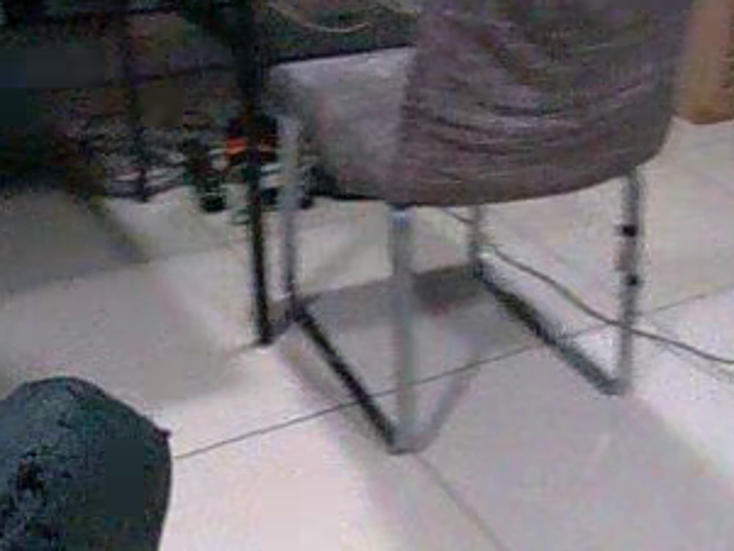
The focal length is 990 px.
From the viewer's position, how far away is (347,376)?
4.657ft

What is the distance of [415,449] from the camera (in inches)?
50.88

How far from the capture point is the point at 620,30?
1.033m

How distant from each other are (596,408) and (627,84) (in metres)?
0.476

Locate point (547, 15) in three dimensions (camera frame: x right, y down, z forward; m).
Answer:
(0.179, -0.254, 0.990)

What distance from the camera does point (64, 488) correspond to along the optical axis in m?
0.076

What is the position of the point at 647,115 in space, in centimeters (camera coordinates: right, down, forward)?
(32.7, -18.5, 115.6)

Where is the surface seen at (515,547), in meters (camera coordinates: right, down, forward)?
(0.174, 0.319, 1.134)

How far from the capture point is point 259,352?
149.2cm

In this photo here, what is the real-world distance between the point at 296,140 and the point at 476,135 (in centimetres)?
44.9

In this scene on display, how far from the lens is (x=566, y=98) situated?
1079 mm

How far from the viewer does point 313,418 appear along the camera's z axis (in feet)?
4.438

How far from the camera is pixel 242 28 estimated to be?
129.0 cm

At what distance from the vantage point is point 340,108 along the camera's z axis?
4.156ft
